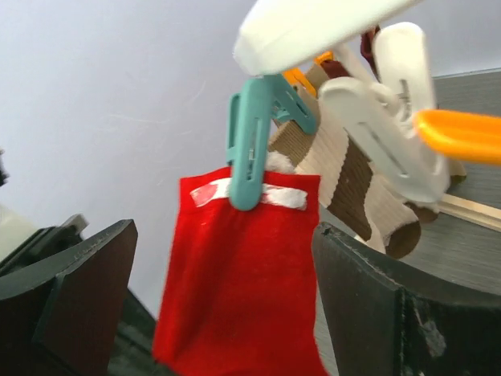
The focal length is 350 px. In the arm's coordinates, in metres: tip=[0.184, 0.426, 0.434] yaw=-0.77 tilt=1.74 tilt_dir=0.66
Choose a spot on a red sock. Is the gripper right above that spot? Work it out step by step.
Red sock: pixel (235, 324)
Going straight down, the gripper lands at: (221, 230)
Offset right in the image ≈ -0.022 m, after correcting for the viewing angle (in raw pixels, the point is right of the landing spot)
Offset up in the image ≈ -0.019 m
Image right, in the arm's axes = (cos(yaw), sin(yaw)) = (cos(-0.77), sin(-0.77)) = (0.718, -0.696)
Image up, in the arm's axes = (-sin(yaw), cos(yaw)) = (0.696, 0.718)
Move = offset right × image right + offset up × image up = -0.022 × (0.718, -0.696) + (-0.019) × (0.696, 0.718) = (-0.029, 0.002) m
Target = tip + move = (0.184, 0.426) + (-0.029, 0.002) = (0.155, 0.428) m
Length of the move = √((-0.029)² + 0.002²) = 0.029 m
Lined up (within 0.02 m)? 0.029 ≥ 0.02, so no
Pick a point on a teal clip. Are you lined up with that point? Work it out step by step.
Teal clip: pixel (268, 99)
Going straight down, the gripper lands at: (221, 230)
Offset right in the image ≈ 0.044 m
Offset up in the image ≈ 0.036 m
Image right, in the arm's axes = (cos(yaw), sin(yaw)) = (cos(-0.77), sin(-0.77)) = (0.718, -0.696)
Image up, in the arm's axes = (-sin(yaw), cos(yaw)) = (0.696, 0.718)
Move = offset right × image right + offset up × image up = 0.044 × (0.718, -0.696) + 0.036 × (0.696, 0.718) = (0.057, -0.005) m
Target = tip + move = (0.184, 0.426) + (0.057, -0.005) = (0.241, 0.421) m
Length of the move = √(0.057² + (-0.005)²) = 0.057 m
Lined up (within 0.02 m)? 0.057 ≥ 0.02, so no
